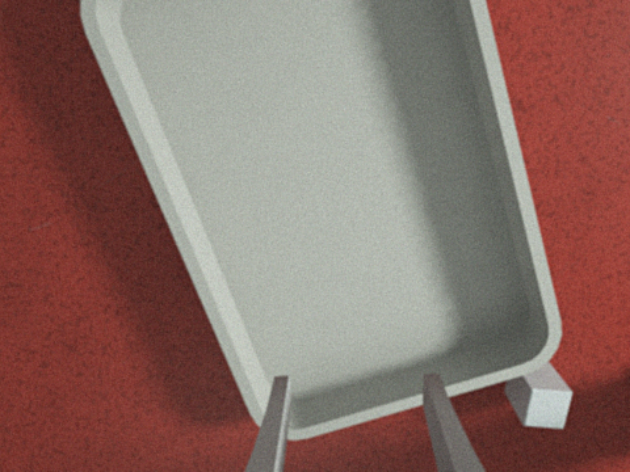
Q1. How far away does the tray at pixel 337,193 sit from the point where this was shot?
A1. 318 mm

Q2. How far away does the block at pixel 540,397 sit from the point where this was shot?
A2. 313 mm

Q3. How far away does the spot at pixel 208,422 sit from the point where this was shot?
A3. 366 mm

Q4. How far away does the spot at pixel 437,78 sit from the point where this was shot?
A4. 298 mm

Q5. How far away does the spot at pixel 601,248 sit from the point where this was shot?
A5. 326 mm

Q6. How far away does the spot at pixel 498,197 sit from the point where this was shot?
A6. 316 mm

